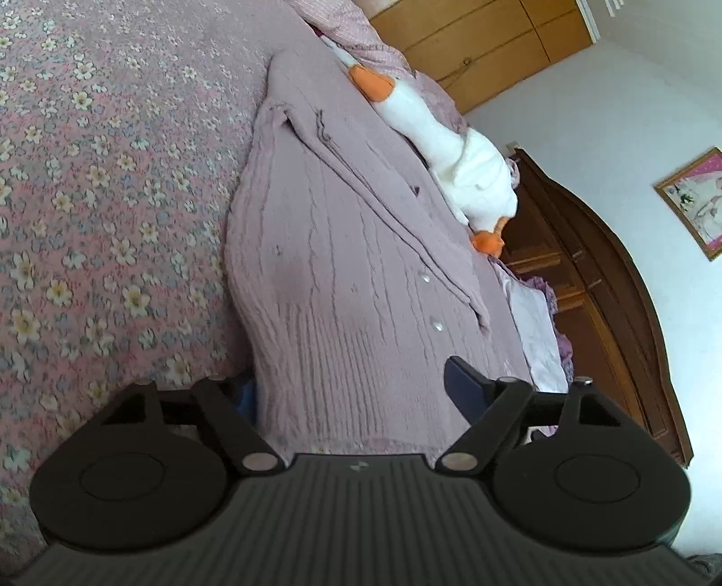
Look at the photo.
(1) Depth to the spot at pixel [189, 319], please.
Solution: 12.4 cm
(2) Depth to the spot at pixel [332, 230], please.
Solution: 25.5 cm
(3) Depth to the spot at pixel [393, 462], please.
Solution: 6.1 cm
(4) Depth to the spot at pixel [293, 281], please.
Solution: 18.7 cm
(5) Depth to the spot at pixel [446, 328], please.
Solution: 37.7 cm
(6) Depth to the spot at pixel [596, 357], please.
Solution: 118.0 cm
